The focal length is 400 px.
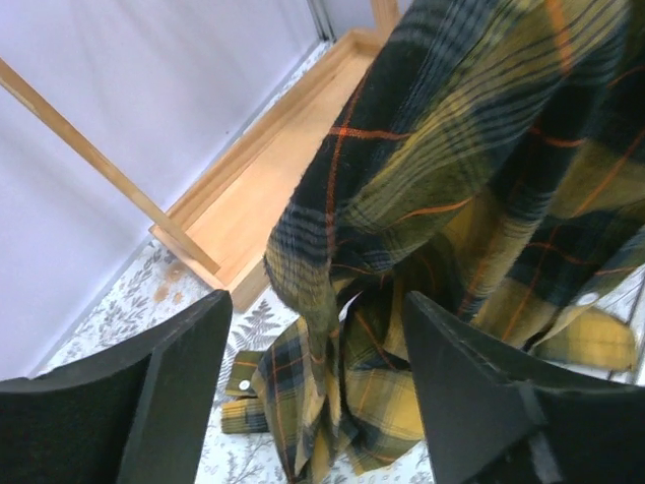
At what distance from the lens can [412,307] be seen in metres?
0.127

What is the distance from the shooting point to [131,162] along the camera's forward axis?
69.6 centimetres

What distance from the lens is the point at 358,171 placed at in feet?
0.303

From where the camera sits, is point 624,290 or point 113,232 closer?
point 624,290

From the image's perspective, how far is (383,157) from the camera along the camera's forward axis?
94 millimetres

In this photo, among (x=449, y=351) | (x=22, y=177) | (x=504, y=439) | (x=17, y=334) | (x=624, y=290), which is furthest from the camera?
(x=17, y=334)

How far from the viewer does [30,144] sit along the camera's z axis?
570 mm

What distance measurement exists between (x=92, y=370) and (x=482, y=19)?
0.105 meters

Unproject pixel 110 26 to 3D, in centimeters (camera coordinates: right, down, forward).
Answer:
(-32.5, -32.9, 60.4)

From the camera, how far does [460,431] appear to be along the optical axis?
83mm

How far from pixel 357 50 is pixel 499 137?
0.801 metres

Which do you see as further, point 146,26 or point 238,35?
point 238,35

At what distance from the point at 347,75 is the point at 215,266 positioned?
1.537 ft

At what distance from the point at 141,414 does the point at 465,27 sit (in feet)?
0.328

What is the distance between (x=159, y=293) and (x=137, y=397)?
2.058 ft

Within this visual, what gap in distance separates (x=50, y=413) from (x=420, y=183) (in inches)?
3.73

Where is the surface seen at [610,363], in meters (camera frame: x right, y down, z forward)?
(0.282, 0.119, 0.377)

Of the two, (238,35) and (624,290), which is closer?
(624,290)

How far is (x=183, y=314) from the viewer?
0.114 meters

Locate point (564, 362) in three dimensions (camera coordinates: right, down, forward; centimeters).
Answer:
(24.7, 12.3, 39.4)

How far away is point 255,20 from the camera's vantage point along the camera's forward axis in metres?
0.806

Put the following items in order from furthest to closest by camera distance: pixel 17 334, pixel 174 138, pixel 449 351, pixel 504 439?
pixel 174 138 → pixel 17 334 → pixel 449 351 → pixel 504 439

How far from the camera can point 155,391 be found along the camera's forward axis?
7.8cm
